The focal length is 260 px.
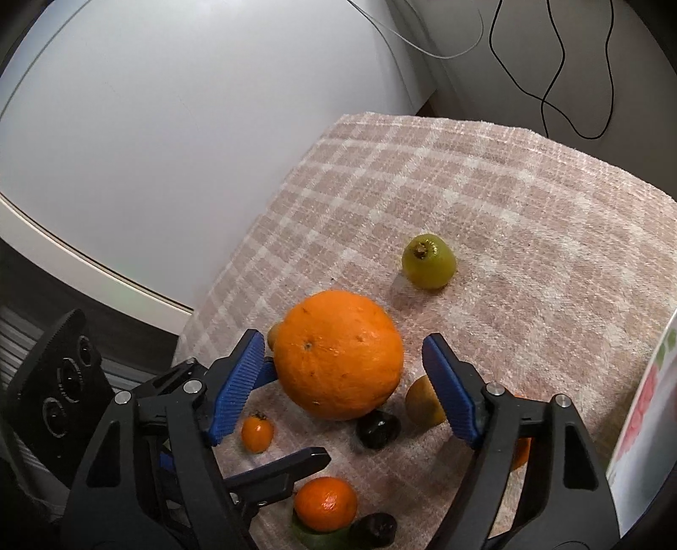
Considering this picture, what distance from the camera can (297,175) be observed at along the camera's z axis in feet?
0.980

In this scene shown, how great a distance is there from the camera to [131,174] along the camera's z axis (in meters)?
0.205

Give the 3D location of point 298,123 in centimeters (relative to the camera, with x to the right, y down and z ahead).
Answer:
(-5.6, -19.4, 31.1)

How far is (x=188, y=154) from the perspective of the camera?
24.2cm

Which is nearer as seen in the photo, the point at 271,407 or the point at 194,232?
the point at 271,407

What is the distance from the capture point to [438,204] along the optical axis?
0.180 meters

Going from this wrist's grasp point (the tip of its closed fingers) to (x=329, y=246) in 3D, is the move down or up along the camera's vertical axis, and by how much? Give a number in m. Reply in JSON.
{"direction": "up", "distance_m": 0.055}

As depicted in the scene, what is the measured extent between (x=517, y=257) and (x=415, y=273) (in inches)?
2.64

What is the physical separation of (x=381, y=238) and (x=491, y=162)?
11.0cm

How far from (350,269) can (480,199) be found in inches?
4.37

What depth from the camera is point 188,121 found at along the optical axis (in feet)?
0.732

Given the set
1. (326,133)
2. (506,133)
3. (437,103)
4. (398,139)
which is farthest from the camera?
(437,103)

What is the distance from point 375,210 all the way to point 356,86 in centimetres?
27.1

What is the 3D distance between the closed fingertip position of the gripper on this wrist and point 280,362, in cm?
3.6

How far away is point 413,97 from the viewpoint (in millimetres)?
420

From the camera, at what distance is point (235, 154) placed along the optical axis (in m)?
0.279

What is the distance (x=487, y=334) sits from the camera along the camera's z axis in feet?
0.419

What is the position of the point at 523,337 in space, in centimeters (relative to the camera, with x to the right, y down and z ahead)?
(10.1, 3.9, 11.4)

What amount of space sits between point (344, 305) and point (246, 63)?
1.003ft

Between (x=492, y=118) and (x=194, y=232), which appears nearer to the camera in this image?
(x=194, y=232)

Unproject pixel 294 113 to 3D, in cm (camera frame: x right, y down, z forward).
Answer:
(-6.1, -20.5, 30.1)

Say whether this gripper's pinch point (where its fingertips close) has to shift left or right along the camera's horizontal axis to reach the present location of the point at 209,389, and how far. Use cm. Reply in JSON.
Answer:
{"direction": "left", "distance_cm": 4.5}

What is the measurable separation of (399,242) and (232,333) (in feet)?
0.593

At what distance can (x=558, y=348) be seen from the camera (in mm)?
100

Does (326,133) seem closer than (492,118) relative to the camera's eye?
Yes

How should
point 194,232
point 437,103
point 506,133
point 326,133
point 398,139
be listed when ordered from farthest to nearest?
point 437,103, point 326,133, point 194,232, point 398,139, point 506,133

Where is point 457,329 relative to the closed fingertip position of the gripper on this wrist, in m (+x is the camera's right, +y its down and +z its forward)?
(0.067, 0.000, 0.009)
